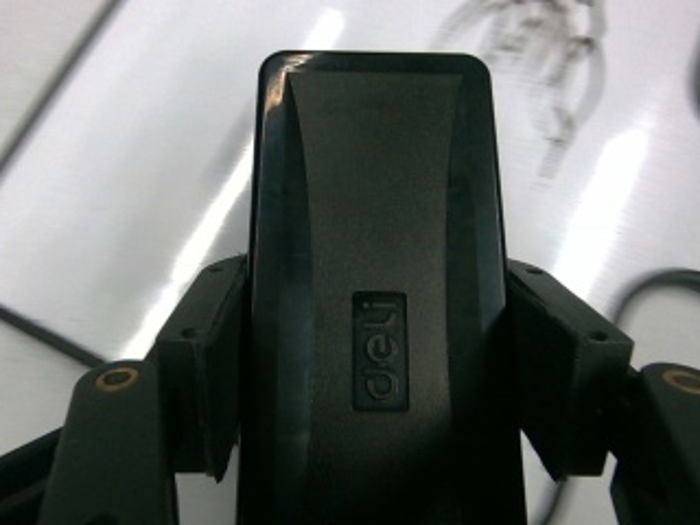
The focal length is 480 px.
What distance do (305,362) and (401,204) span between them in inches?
1.25

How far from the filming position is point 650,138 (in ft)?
0.42

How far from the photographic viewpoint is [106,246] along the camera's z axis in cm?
12.0

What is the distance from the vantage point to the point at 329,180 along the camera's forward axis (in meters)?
0.08

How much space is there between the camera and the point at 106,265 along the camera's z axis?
0.12 meters

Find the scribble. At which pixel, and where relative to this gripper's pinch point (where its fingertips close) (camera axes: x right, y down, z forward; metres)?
(534,53), offset (0.047, -0.066, 0.021)

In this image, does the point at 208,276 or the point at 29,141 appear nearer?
the point at 208,276

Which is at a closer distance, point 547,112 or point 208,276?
point 208,276

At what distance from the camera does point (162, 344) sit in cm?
6.4

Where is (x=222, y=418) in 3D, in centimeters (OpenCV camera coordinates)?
(-1.9, 2.3, 6.9)

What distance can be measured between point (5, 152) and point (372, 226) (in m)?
0.11

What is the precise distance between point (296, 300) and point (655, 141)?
0.11 meters

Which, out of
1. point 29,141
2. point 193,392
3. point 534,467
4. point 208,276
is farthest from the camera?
point 29,141

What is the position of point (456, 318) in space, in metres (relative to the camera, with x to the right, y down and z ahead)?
(0.017, 0.009, 0.079)

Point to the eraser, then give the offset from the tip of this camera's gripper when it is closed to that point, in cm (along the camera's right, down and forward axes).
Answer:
[379, 272], offset (0.1, -0.6, -3.4)

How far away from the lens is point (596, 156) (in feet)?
0.42

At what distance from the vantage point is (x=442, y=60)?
0.09 meters

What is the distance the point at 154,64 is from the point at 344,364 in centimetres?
10.8

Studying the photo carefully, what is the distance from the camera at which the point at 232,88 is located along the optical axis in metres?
0.13
